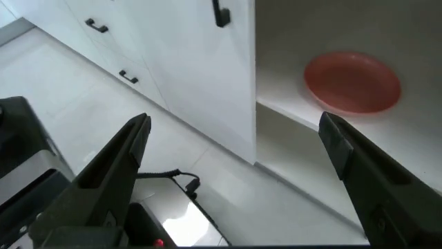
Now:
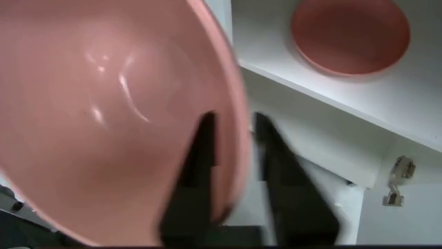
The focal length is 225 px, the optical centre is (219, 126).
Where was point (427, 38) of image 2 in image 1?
[421, 92]
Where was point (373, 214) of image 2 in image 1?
out of view
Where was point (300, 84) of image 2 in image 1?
[310, 120]
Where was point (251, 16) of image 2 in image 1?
[274, 69]
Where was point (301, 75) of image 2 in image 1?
[311, 113]
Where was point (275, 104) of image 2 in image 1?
[296, 147]
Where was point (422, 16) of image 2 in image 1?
[416, 76]
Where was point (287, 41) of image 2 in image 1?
[301, 87]
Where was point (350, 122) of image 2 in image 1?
hidden
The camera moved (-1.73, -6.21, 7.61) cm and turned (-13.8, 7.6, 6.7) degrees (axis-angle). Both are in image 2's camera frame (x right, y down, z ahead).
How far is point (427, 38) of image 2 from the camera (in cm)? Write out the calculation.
Match in image 1: (421, 92)
Lens distortion: small
Without the rotation = (421, 92) rotated by (13.8, -7.6, -6.7) degrees = (377, 18)
Disparity in x = 377 - 427 = -50 px
Pixels from centre = 377 - 219 = 158 px
Depth = (focal length * move right - pixels from centre * move ahead) / disparity = (225 * (-1.73) - 158 * 7.61) / (-50) = (-389.25 - 1202.38) / (-50) = -1591.63 / (-50) = 31.8 cm
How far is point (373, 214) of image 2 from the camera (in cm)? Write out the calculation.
Match in image 1: out of view, so can't triangulate
Depth ≈ 48.5 cm
